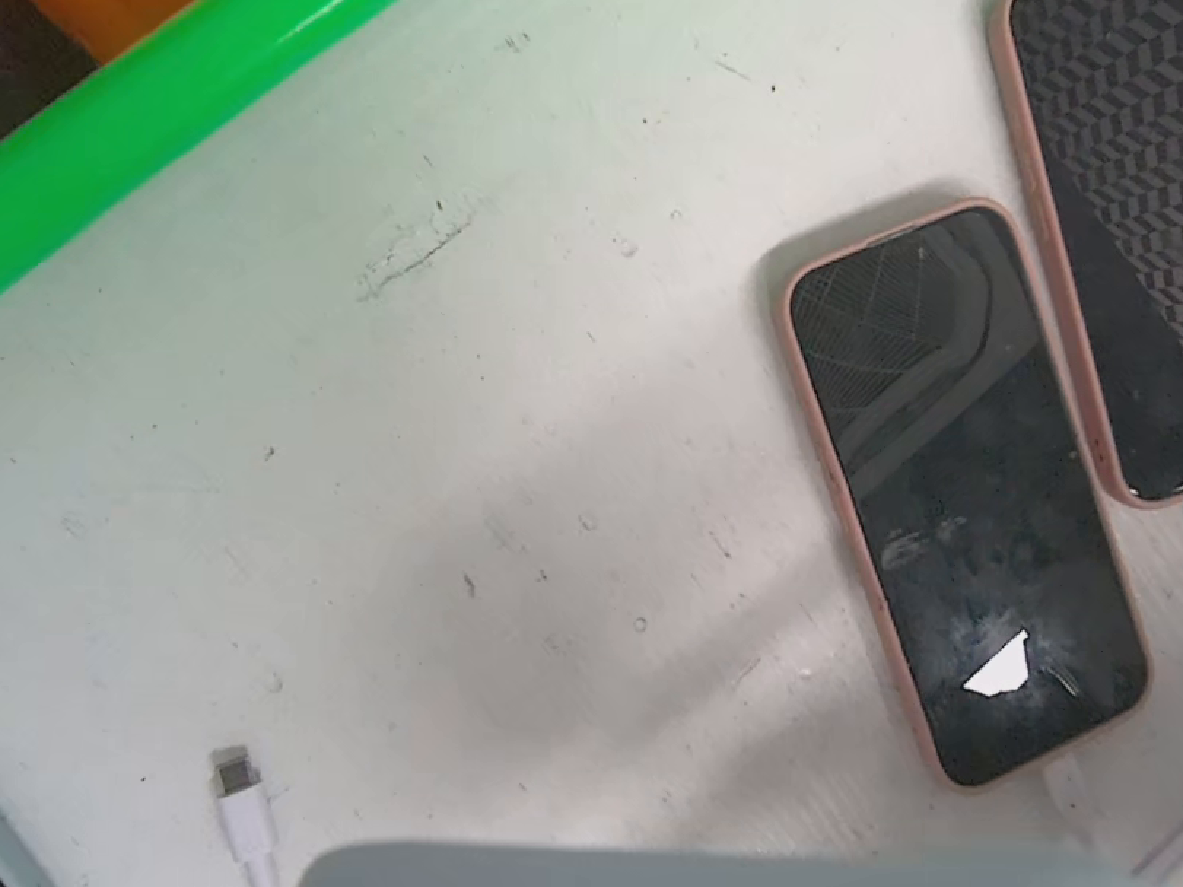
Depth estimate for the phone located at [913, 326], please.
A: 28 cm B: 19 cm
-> A
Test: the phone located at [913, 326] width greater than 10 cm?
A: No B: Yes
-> A
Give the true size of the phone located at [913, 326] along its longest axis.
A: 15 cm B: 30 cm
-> A
